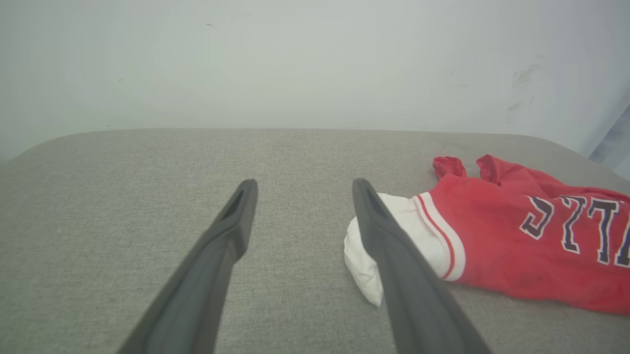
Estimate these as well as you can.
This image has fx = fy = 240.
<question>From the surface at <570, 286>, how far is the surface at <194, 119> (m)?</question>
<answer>0.690</answer>
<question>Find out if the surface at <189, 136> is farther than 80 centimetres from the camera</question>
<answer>no</answer>
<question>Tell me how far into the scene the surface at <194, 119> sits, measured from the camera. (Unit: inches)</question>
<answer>23.3</answer>
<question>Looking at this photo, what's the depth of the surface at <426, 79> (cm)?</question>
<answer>62.6</answer>
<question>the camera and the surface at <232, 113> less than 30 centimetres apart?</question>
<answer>no</answer>
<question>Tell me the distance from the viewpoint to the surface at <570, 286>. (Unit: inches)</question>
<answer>7.5</answer>
